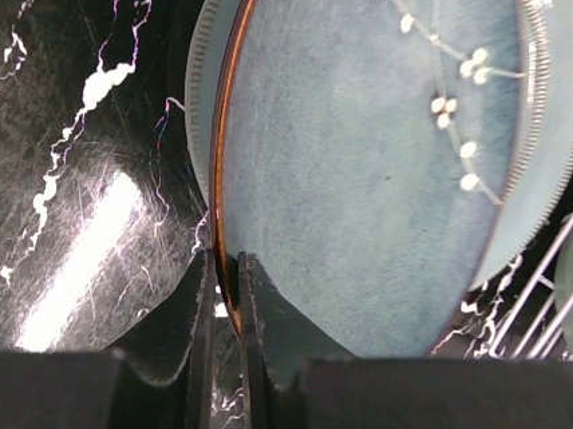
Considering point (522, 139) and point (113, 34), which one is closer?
point (113, 34)

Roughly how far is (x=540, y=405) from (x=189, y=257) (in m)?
0.246

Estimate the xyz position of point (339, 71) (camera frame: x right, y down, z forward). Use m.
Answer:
(0.021, -0.058, 0.211)

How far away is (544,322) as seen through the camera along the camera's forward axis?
405mm

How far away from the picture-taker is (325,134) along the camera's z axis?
0.214m

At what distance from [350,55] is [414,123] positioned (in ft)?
0.162

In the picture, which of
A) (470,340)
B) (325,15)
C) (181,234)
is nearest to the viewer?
(325,15)

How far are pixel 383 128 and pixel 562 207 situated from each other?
8.58 inches

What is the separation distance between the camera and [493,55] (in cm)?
25.6

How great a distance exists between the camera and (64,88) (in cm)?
21.9

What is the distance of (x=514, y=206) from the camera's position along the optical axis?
28.7 centimetres

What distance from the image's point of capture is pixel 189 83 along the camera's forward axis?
0.205m

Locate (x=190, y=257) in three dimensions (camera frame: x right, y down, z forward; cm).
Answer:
(-5.1, 2.2, 27.2)

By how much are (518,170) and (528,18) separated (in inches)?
3.01

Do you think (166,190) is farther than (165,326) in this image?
Yes

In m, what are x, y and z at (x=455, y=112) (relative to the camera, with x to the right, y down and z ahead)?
(0.080, -0.049, 0.255)

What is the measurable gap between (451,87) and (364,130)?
0.055 meters

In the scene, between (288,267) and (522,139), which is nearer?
(288,267)

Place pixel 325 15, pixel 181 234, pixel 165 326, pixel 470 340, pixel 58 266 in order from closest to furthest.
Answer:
pixel 165 326 < pixel 325 15 < pixel 58 266 < pixel 181 234 < pixel 470 340

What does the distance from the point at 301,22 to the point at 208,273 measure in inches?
4.41

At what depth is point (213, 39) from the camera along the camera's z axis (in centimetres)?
20.0

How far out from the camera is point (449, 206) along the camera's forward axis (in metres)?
0.265

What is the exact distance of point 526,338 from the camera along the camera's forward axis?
0.405 metres
